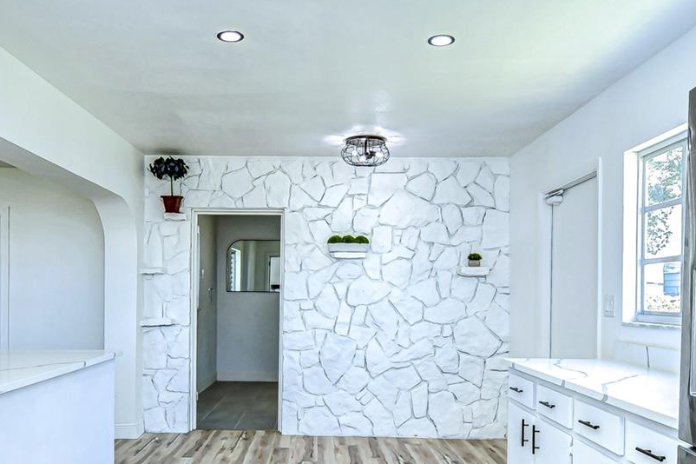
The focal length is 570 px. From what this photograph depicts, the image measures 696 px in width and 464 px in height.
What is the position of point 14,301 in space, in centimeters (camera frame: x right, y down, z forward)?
(-325, 69, 525)

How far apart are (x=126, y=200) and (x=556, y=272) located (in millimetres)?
3333

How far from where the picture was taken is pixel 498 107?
3749 mm

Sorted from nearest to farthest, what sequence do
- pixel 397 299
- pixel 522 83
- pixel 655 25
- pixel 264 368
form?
pixel 655 25, pixel 522 83, pixel 397 299, pixel 264 368

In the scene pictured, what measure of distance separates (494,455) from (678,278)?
2271 mm

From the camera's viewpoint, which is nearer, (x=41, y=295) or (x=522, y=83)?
(x=522, y=83)

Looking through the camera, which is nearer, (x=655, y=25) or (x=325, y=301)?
(x=655, y=25)

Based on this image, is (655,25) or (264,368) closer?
(655,25)

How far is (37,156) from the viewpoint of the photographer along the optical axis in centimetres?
310

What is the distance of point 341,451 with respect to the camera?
14.5ft

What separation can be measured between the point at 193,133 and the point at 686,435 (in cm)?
369

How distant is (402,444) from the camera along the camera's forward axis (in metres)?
4.72

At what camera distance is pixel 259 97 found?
3.48 metres

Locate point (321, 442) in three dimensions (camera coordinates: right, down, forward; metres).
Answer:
(-0.24, 1.80, 4.68)

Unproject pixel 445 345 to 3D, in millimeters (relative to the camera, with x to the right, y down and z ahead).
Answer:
(844, 1025, 5031)

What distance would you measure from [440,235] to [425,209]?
26 cm

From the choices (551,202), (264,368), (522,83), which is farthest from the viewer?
(264,368)

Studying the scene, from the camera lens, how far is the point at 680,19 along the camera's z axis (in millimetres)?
2573

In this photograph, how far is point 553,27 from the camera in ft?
8.61

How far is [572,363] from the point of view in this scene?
3024 millimetres

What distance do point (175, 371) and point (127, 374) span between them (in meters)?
0.42

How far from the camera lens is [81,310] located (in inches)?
206

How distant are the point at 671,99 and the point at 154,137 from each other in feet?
11.2
